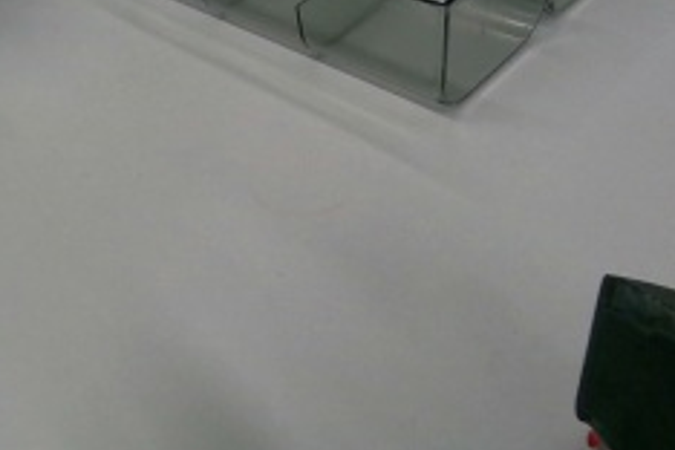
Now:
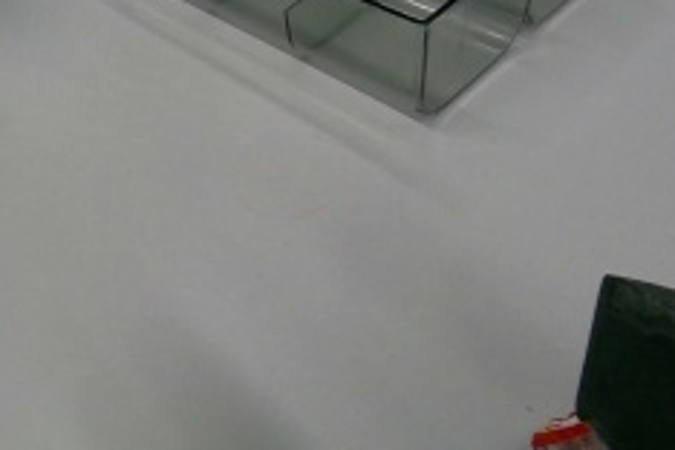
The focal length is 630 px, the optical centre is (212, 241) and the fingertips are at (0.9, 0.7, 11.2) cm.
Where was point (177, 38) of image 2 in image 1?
[185, 44]
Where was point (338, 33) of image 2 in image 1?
[353, 29]
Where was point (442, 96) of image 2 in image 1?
[464, 87]
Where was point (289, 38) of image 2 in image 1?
[302, 36]
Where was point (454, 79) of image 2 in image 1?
[475, 69]
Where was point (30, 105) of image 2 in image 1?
[36, 115]
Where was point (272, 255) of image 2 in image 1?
[287, 255]
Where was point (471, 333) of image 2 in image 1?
[500, 331]
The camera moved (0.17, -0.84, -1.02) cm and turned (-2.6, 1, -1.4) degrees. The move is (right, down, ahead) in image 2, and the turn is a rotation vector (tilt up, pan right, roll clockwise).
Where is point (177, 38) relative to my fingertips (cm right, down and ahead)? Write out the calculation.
Same point in image 1: (185, 44)
Lens distortion: small
Corrected for the turn = (185, 44) rotated by (2.6, -1, 1.4) degrees = (179, 11)
Shift in y = 11 - 38 = -27 px
Pixels from centre = 11 - 241 = -230 px
Depth = (focal length * move down - pixels from centre * move ahead) / shift = (630 * (-0.84) - (-230) * (-1.02)) / (-27) = (-529.2 - 234.6) / (-27) = -763.8 / (-27) = 28.3 cm
Right of the camera = (x - centre x) * depth / focal length = (177 - 212) * 28.3 / 630 = -1.6 cm
Down from the camera = (y - centre y) * depth / focal length = (38 - 241) * 28.3 / 630 = -9.1 cm
Offset = (right, down, depth) - fingertips = (-1.6, -9.1, 28.3) - (0.9, 0.7, 11.2) = (-2.5, -9.8, 17.1) cm
Would the fingertips close on that exact spot? no
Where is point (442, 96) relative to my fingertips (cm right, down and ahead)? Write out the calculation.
Same point in image 1: (464, 87)
Lens distortion: small
Corrected for the turn = (464, 87) rotated by (2.6, -1, 1.4) degrees = (458, 64)
Shift in y = 64 - 96 = -32 px
Pixels from centre = 64 - 241 = -177 px
Depth = (focal length * move down - pixels from centre * move ahead) / shift = (630 * (-0.84) - (-177) * (-1.02)) / (-32) = (-529.2 - 180.54) / (-32) = -709.74 / (-32) = 22.2 cm
Right of the camera = (x - centre x) * depth / focal length = (442 - 212) * 22.2 / 630 = 8.1 cm
Down from the camera = (y - centre y) * depth / focal length = (96 - 241) * 22.2 / 630 = -5.1 cm
Offset = (right, down, depth) - fingertips = (8.1, -5.1, 22.2) - (0.9, 0.7, 11.2) = (7.2, -5.8, 11.0) cm
Would the fingertips close on that exact spot? no
